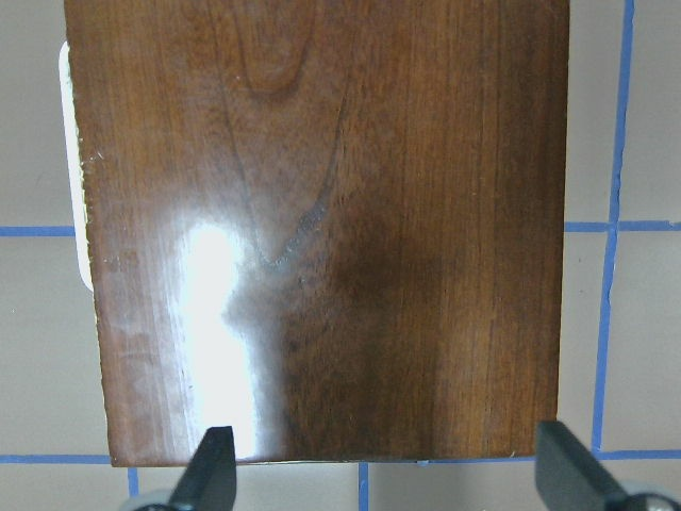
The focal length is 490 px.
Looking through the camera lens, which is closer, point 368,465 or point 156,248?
point 156,248

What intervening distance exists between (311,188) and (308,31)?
0.080 metres

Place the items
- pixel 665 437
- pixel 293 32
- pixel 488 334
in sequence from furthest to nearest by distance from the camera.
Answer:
1. pixel 665 437
2. pixel 488 334
3. pixel 293 32

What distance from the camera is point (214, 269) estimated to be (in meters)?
0.269

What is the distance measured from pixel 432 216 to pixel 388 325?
6.4cm

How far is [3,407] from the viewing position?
508mm

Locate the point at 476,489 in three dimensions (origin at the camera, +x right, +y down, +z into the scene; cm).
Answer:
(14.0, 24.4, 51.8)

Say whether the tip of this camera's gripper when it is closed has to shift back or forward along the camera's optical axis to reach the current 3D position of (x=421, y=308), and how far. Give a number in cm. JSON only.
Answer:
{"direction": "forward", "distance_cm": 11.3}

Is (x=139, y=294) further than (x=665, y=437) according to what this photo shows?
No

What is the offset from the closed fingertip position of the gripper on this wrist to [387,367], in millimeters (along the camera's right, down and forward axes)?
(13, 5, 118)

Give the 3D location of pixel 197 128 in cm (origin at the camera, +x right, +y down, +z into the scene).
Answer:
(-7.6, -6.8, 25.9)

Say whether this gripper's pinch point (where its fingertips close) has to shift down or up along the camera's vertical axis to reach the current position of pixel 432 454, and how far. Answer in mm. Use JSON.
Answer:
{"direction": "down", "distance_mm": 56}

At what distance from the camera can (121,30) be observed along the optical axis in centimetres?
25.1

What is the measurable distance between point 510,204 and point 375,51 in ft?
0.352

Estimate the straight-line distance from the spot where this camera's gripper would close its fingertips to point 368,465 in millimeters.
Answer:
387

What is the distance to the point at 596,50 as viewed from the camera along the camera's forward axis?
0.452 metres

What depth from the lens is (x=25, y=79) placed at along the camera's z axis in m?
0.460

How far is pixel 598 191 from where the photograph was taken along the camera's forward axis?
471 millimetres

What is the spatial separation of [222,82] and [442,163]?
0.400 feet

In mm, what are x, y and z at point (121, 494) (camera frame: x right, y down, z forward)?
(-235, 252, 523)

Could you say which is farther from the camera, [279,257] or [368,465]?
[368,465]

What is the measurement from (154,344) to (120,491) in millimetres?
343

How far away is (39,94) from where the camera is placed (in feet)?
1.514

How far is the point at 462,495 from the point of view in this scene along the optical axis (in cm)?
52.0

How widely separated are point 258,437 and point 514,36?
25.8 cm

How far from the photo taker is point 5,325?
0.495 metres

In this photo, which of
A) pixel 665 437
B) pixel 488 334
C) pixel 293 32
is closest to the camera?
pixel 293 32
